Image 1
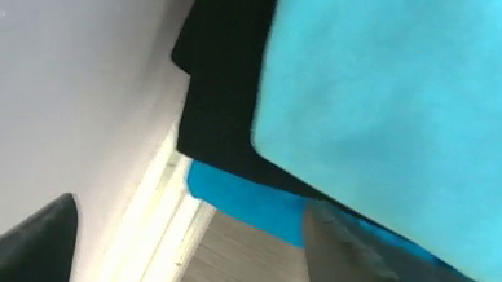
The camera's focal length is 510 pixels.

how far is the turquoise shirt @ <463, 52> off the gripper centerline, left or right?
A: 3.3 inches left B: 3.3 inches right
B: 3.3 inches right
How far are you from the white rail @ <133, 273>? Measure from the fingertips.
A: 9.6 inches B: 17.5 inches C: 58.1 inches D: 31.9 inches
A: 9.6 inches
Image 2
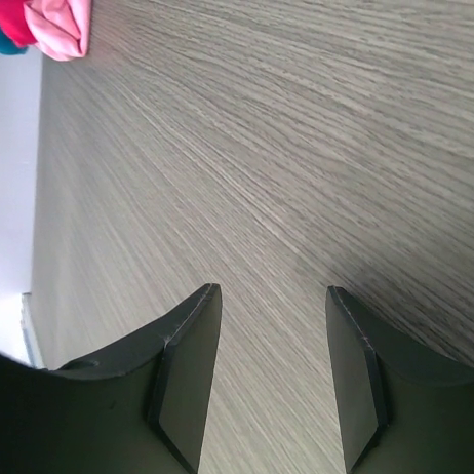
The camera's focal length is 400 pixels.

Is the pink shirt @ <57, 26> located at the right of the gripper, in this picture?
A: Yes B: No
B: No
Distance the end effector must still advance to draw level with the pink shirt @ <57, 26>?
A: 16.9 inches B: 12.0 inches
B: 12.0 inches
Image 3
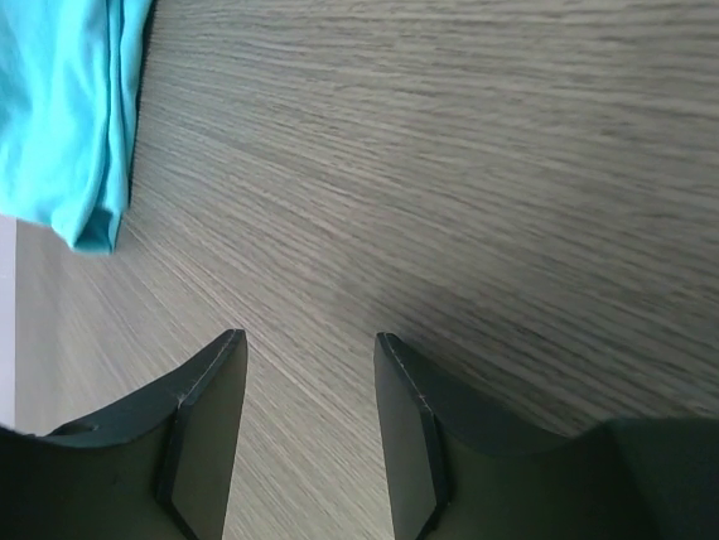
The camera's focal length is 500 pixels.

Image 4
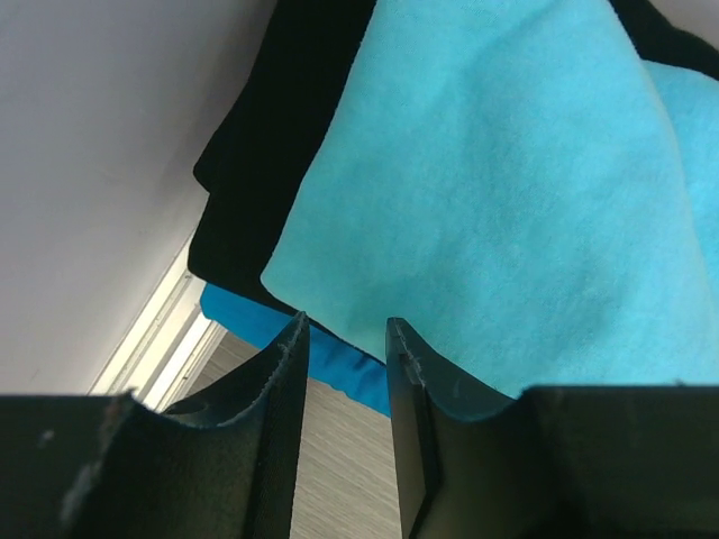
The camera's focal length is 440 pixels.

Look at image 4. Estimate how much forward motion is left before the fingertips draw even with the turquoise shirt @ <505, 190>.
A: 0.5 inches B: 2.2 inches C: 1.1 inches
C: 1.1 inches
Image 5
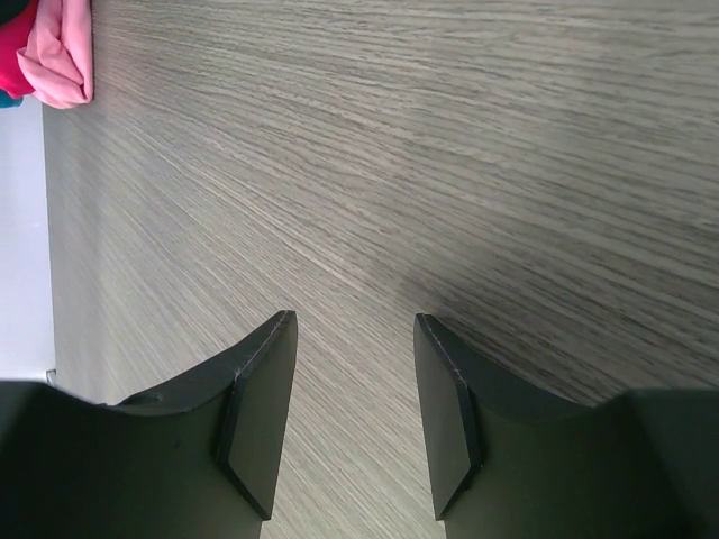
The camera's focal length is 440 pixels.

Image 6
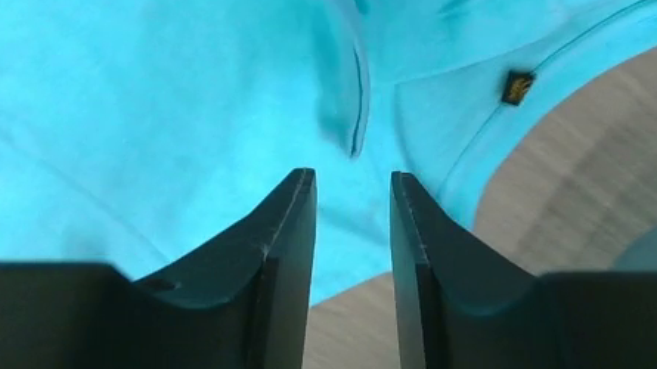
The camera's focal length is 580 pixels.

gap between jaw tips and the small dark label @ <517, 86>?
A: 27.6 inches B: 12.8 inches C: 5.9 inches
C: 5.9 inches
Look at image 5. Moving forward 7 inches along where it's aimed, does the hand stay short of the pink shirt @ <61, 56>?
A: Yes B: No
A: Yes
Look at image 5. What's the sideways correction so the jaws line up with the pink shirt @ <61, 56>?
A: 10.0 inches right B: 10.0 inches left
B: 10.0 inches left
